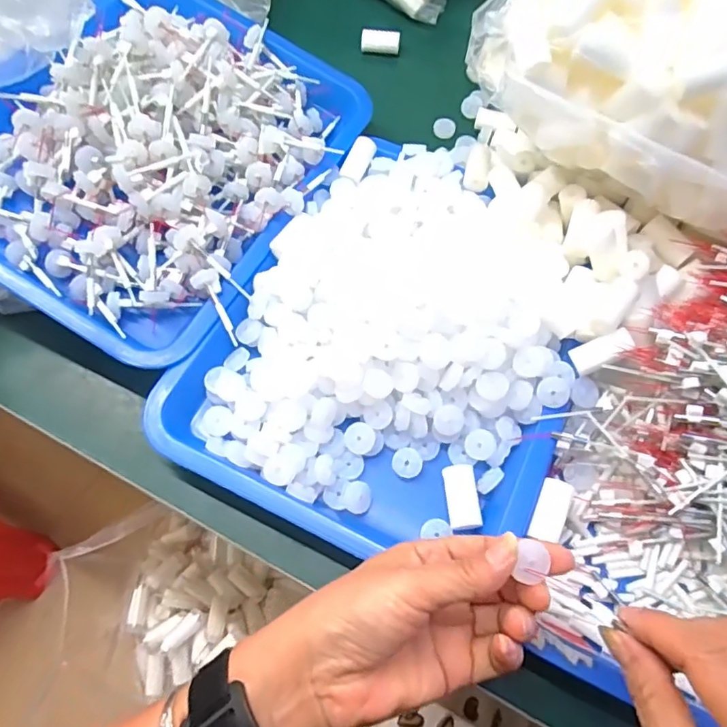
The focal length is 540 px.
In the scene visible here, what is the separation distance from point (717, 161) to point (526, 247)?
12.9 centimetres

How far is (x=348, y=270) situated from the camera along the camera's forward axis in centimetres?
41.4

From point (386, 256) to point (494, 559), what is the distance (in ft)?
0.80

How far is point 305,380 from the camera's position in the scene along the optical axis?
37.6 cm

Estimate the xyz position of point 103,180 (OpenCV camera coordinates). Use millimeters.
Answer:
(-197, -139, 414)

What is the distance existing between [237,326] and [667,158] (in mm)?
314

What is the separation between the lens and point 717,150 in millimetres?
343

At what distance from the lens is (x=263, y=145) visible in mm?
448

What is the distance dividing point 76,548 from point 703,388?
1.738 feet

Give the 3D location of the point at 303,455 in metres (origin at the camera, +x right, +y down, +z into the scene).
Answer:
(-0.040, 0.061, 0.364)

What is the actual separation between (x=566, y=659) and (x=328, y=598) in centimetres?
14.7

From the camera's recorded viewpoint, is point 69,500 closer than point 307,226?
No

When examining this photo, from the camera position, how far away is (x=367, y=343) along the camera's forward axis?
37.8 centimetres

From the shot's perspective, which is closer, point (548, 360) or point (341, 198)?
point (548, 360)

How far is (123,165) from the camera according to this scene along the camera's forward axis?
15.36 inches

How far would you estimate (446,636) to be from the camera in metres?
0.28

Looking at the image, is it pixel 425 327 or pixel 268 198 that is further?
pixel 268 198

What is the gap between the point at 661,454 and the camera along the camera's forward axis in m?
0.36

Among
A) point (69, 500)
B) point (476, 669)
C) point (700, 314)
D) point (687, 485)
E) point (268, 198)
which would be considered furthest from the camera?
point (69, 500)

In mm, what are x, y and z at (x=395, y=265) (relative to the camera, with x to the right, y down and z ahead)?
(24, -75, 418)

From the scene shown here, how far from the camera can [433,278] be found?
0.41 m

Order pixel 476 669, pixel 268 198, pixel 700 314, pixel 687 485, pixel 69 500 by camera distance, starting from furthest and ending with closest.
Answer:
pixel 69 500
pixel 268 198
pixel 700 314
pixel 687 485
pixel 476 669

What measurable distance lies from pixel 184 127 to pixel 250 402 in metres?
0.24
